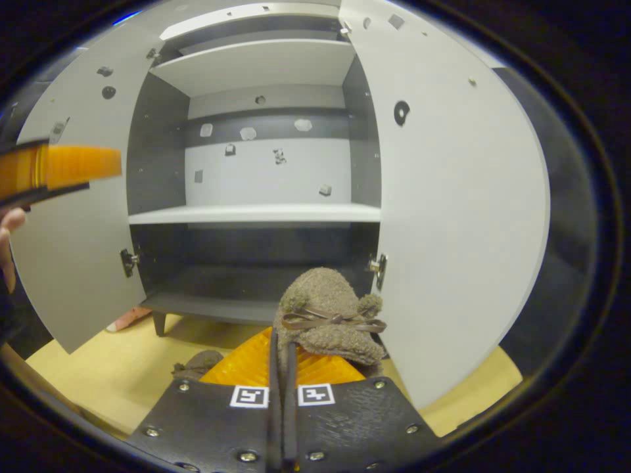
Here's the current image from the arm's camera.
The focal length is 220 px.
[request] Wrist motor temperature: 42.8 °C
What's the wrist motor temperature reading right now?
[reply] The wrist motor temperature reads 42.8 °C.
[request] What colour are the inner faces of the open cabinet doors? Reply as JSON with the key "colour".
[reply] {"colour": "white"}
[request] Let me know the depth of the spot at pixel column 170, row 370.
[reply] 26 centimeters
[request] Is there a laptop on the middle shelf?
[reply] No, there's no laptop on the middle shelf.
[request] Of the two, the open shoe cabinet at column 252, row 213 and the dark bottom shelf at column 213, row 303, which one is farther back?
[reply] the dark bottom shelf
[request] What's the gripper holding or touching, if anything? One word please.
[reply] Plushie
